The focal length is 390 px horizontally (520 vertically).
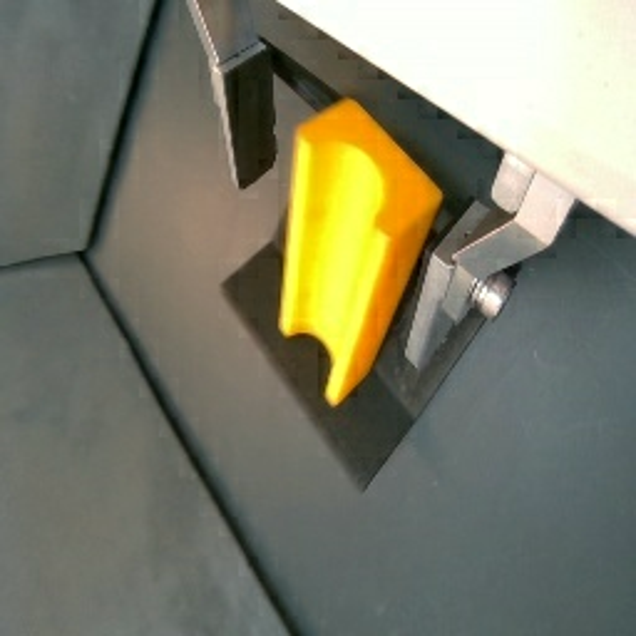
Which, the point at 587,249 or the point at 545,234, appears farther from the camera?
the point at 587,249

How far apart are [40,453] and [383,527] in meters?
0.268

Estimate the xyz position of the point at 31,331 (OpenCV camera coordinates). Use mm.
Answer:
(-249, 9, 342)

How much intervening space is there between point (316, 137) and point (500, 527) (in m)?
0.168

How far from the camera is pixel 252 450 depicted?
0.279 metres

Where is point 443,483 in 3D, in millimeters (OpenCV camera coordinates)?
(71, 67, 208)

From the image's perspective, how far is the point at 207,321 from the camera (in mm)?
292

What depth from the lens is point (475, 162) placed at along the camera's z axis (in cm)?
18.7

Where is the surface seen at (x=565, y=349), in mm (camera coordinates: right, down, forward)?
(115, 11, 174)

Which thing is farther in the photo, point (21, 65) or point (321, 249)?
point (21, 65)

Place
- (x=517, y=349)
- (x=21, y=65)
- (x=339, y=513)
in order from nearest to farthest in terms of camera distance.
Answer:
(x=517, y=349), (x=339, y=513), (x=21, y=65)

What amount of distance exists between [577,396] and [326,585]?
0.565 ft

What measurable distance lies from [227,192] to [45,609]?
0.826 ft

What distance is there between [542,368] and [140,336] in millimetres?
302

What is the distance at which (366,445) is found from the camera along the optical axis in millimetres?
199

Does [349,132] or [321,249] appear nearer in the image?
[349,132]

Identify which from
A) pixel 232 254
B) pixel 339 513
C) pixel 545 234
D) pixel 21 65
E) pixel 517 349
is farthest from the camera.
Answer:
pixel 21 65

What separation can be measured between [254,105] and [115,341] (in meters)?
0.254

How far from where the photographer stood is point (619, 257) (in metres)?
0.161

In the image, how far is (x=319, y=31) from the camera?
0.740ft

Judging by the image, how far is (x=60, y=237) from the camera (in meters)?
0.353

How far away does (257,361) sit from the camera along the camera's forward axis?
0.270 m

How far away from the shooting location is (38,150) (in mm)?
321
